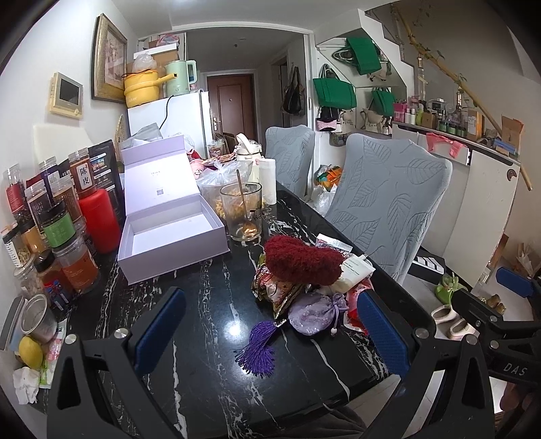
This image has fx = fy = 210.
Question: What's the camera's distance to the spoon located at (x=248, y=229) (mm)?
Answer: 429 mm

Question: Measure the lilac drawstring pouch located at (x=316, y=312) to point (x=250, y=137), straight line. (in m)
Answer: 4.197 m

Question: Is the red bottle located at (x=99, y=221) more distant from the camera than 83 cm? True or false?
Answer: false

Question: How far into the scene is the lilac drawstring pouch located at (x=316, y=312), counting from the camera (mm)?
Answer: 238 mm

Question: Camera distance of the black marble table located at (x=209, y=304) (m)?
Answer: 0.298 m

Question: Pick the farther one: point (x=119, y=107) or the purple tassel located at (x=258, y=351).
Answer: point (x=119, y=107)

